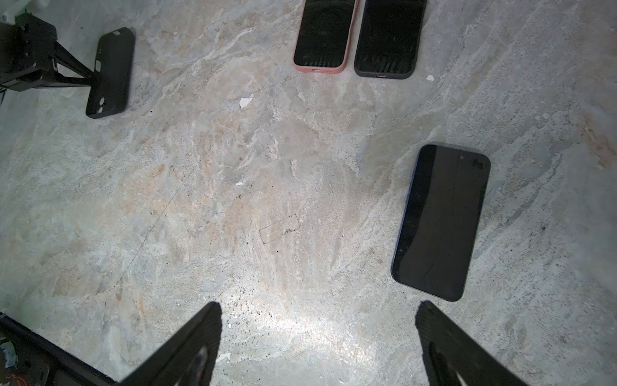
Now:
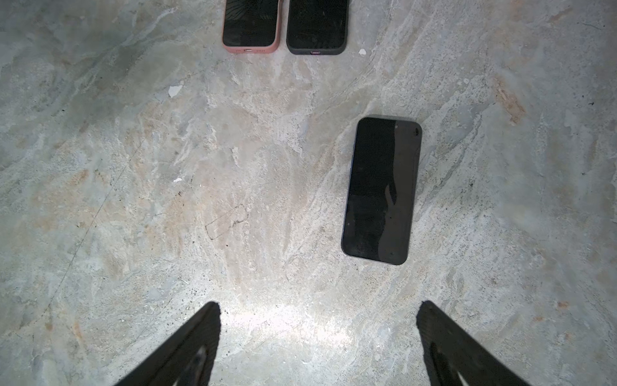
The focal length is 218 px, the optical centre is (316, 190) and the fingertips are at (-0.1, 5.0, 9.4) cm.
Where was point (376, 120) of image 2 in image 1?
[439, 148]
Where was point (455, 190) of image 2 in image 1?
[524, 232]
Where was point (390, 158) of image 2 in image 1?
[451, 188]
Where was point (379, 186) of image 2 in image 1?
[437, 215]
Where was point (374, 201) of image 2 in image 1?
[429, 230]
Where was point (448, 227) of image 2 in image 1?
[511, 270]
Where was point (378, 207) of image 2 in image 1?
[432, 237]
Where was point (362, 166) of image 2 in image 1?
[420, 192]
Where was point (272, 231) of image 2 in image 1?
[322, 245]
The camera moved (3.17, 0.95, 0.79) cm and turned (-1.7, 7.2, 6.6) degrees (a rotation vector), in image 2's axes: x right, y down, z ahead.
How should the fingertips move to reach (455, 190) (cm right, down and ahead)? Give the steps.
Same point in image 1: (524, 232)
Lens distortion: small
With the camera's turn undone = (524, 232) rotated by (1.7, -7.2, -6.6) degrees = (479, 201)
Disparity in x = 479 - 455 = 24 px
Pixels from centre = 479 - 316 = 163 px
Depth = (focal length * move right - pixels from centre * move ahead) / disparity = (218 * 3.17 - 163 * 0.79) / 24 = (691.06 - 128.77) / 24 = 562.29 / 24 = 23.4 cm
Right of the camera = (x - centre x) * depth / focal length = (455 - 316) * 23.4 / 218 = 14.9 cm
Down from the camera = (y - centre y) * depth / focal length = (190 - 190) * 23.4 / 218 = 0.0 cm
Offset = (right, down, depth) - fingertips = (14.9, 0.0, 23.4) - (-0.1, 5.0, 9.4) = (15.0, -5.0, 14.0) cm
Is that point where the fingertips would close? no
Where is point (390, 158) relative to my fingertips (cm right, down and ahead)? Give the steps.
Same point in image 1: (451, 188)
Lens distortion: small
With the camera's turn undone = (451, 188) rotated by (1.7, -7.2, -6.6) degrees = (415, 169)
Disparity in x = 415 - 390 = 25 px
Pixels from centre = 415 - 316 = 99 px
Depth = (focal length * move right - pixels from centre * move ahead) / disparity = (218 * 3.17 - 99 * 0.79) / 25 = (691.06 - 78.21) / 25 = 612.85 / 25 = 24.5 cm
Right of the camera: about 8.3 cm
Down from the camera: about -3.4 cm
Offset = (right, down, depth) - fingertips = (8.3, -3.4, 24.5) - (-0.1, 5.0, 9.4) = (8.4, -8.4, 15.1) cm
Is that point where the fingertips would close? no
